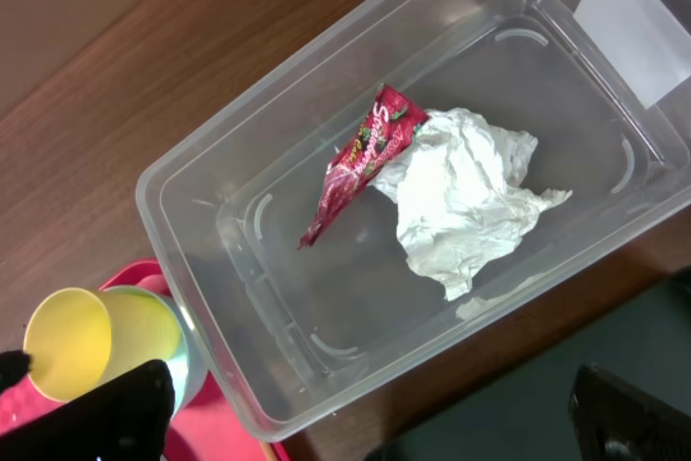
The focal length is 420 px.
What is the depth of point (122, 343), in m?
0.277
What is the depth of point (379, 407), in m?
0.317
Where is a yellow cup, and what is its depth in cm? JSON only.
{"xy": [97, 332], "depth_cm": 28.4}
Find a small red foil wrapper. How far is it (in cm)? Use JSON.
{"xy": [396, 117], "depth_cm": 29.5}
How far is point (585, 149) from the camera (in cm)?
30.0
